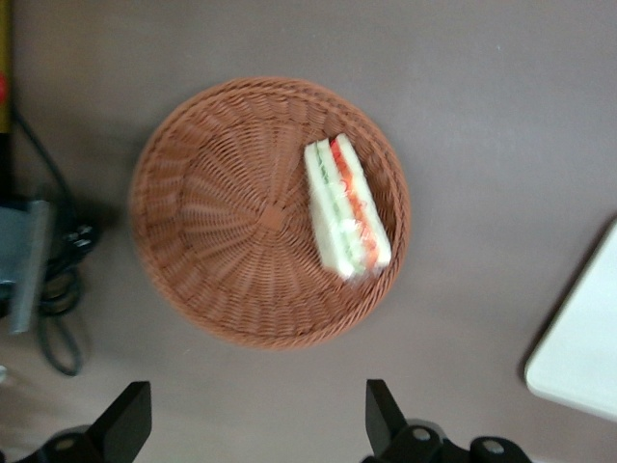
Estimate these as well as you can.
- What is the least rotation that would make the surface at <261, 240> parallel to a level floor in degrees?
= 3
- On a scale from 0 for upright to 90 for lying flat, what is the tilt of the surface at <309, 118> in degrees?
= 44
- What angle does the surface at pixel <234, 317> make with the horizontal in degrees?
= 54
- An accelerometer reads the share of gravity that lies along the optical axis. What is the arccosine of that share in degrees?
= 16
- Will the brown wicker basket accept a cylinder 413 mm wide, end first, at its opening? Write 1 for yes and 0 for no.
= 0
